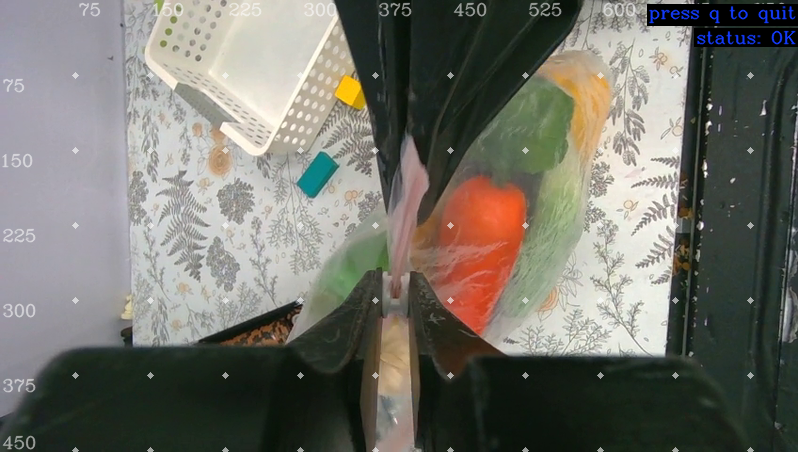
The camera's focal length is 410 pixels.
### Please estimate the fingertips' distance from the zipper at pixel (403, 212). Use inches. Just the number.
1.6

